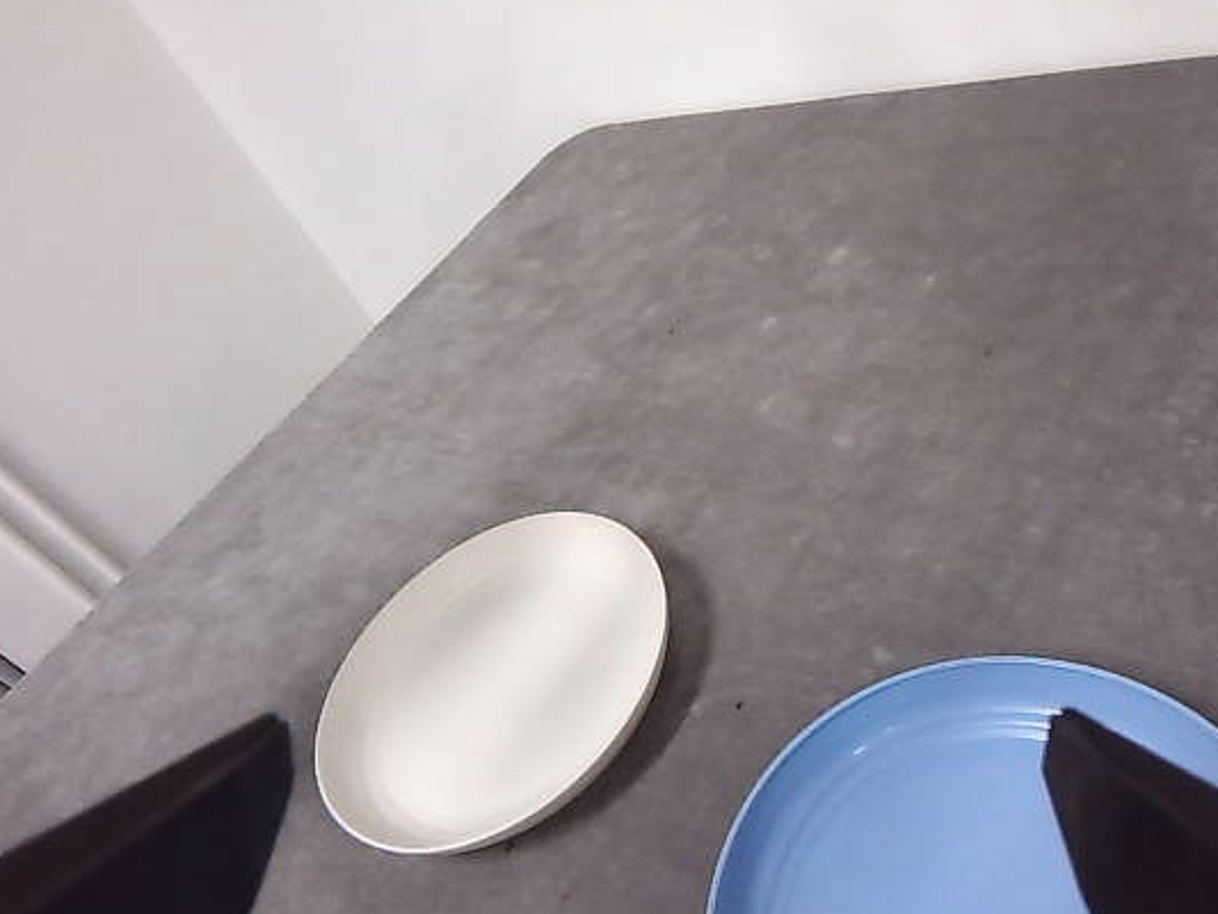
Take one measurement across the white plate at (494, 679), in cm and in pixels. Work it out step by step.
Physical size ≈ 19.9 cm
Edges: (347, 834), (641, 539)
Size in the image = √((641 − 347)² + (834 − 539)²) = 416 px
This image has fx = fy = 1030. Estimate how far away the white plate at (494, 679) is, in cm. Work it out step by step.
Depth = focal length × physical size ÷ size in the image = 1030 × 19.9 ÷ 416 = 49.3 cm
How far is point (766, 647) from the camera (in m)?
0.482
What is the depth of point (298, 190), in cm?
130.3
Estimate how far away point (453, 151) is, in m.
1.118
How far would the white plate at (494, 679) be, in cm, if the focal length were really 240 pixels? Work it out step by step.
Depth = focal length × physical size ÷ size in the image = 240 × 19.9 ÷ 416 = 11.5 cm
